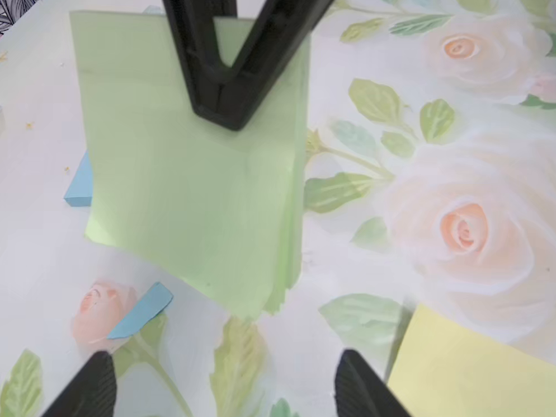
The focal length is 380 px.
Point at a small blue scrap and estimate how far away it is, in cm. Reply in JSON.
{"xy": [78, 195], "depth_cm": 30.9}
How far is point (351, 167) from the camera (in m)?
0.26
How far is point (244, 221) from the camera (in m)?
0.11
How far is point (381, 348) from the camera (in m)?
0.19
